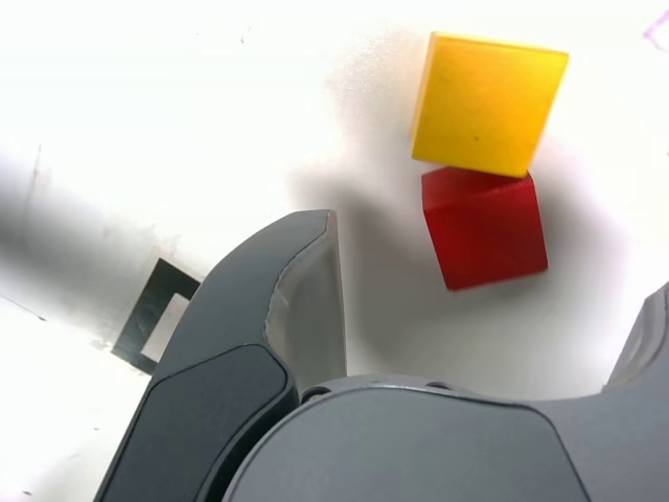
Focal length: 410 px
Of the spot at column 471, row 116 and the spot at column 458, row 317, the spot at column 471, row 116 is higher.
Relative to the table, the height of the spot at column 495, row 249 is 4 cm.
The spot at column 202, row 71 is 0 cm above the table.
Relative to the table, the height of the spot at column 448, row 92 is 4 cm.
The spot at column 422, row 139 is 4 cm above the table.
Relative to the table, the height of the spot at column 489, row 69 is 4 cm.
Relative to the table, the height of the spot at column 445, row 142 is 4 cm.
